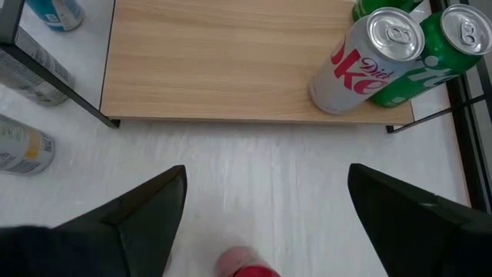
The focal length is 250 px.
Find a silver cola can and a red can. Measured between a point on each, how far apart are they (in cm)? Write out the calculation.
Silver cola can: pixel (378, 50), depth ≈ 20.8 cm
Red can: pixel (240, 262), depth ≈ 22.4 cm
Gap across the image ≈ 22.0 cm
Depth gap = 22.4 - 20.8 = 1.6 cm
Straight-line distance = √(gap across the image² + depth gap²) = √(22.0² + 1.6²) = 22.1 cm
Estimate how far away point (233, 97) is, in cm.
30.1
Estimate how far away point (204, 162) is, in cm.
32.5
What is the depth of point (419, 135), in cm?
38.5
